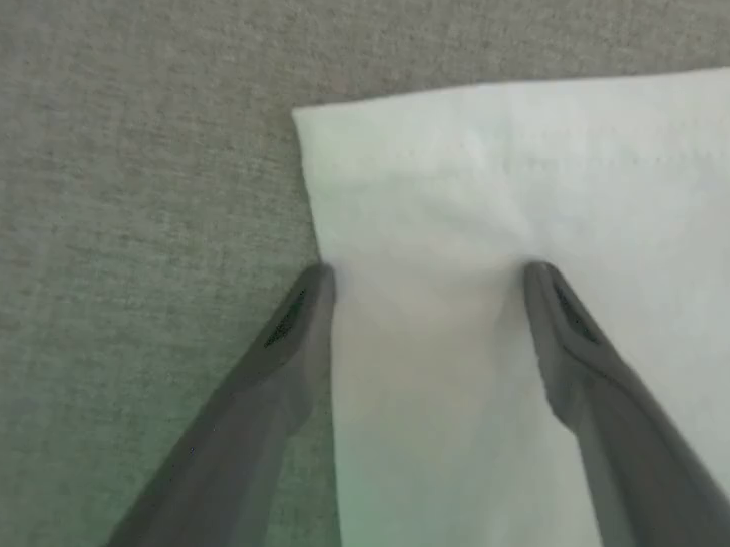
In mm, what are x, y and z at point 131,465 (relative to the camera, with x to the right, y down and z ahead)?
(-45, 37, 100)

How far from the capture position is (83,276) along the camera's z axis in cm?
10.0

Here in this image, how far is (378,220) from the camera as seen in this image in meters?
0.101

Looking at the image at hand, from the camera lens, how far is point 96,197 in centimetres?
10.0

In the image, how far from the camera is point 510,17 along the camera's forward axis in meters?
0.100

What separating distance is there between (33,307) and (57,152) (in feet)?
0.100

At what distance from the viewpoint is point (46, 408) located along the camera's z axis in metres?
0.101

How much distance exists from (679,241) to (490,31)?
62 mm

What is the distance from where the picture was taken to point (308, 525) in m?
0.103

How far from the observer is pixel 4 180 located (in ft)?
0.326

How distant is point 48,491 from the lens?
101 mm

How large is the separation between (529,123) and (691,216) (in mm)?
43

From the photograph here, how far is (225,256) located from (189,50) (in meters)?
0.042

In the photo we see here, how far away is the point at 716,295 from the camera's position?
104 millimetres

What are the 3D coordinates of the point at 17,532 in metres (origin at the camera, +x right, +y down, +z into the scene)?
(-0.067, 0.050, 0.101)

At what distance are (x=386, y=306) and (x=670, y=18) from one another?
0.090m

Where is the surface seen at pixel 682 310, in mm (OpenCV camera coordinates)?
(70, 8, 103)

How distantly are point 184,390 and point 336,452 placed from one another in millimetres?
32
